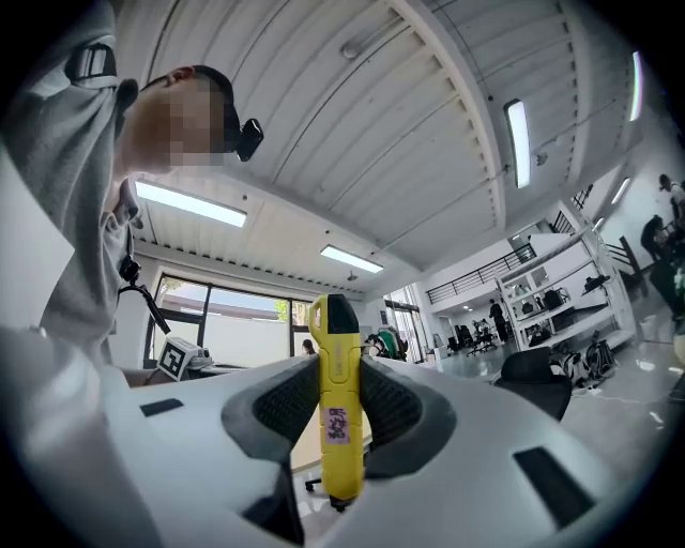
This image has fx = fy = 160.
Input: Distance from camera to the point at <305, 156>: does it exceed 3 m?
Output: no
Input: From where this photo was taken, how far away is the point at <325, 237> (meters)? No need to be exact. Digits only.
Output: 2.4
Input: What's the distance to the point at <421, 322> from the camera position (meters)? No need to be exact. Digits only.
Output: 5.4
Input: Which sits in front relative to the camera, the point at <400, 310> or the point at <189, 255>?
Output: point at <189, 255>
